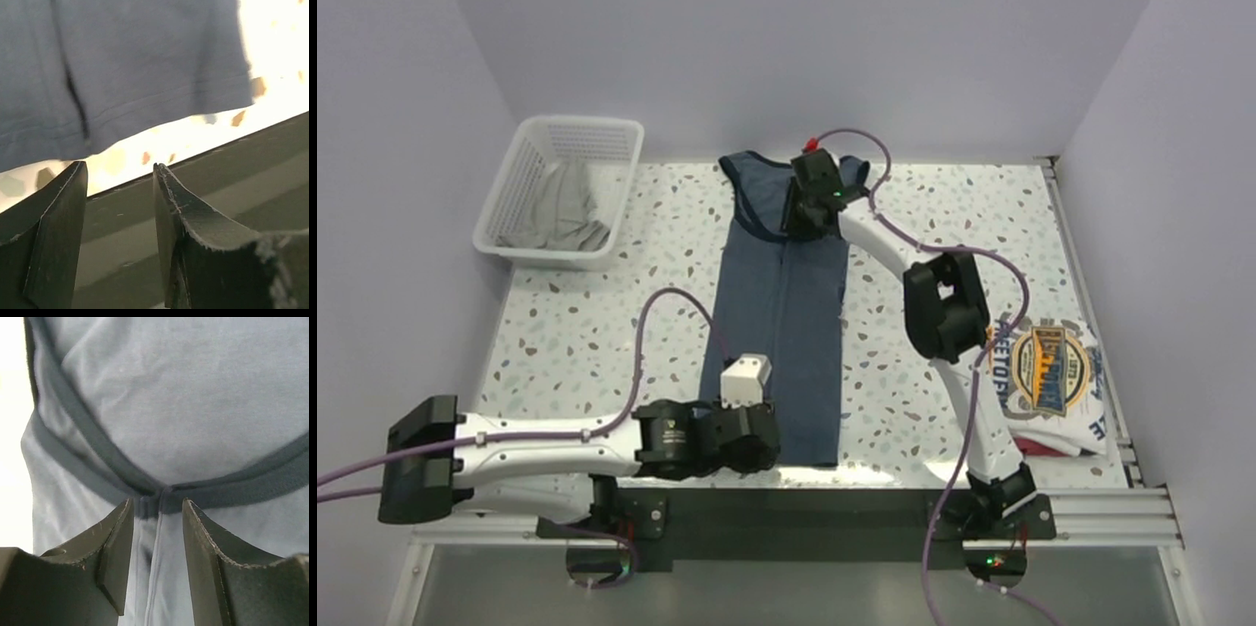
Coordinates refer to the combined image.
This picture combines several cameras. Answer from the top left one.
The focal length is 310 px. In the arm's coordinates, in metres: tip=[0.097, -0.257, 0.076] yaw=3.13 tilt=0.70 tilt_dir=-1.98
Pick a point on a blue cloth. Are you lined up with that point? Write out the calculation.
Blue cloth: at (35, 27)
Where the gripper would land if lowered straight down: (96, 141)
Gap right in the picture ≈ -0.033 m
Gap up in the picture ≈ 0.068 m
Picture right, in the arm's axes = (cos(yaw), sin(yaw)) = (cos(3.13), sin(3.13)) = (-1.000, 0.012)
Picture up, in the arm's axes = (-sin(yaw), cos(yaw)) = (-0.012, -1.000)
Move = gap right × picture right + gap up × picture up = -0.033 × (-1.000, 0.012) + 0.068 × (-0.012, -1.000) = (0.032, -0.068) m
New position = tip + move = (0.097, -0.257) + (0.032, -0.068) = (0.129, -0.325) m
Distance to move = √(0.032² + (-0.068)²) = 0.075 m
Lined up (within 0.02 m)? 0.075 ≥ 0.02, so no
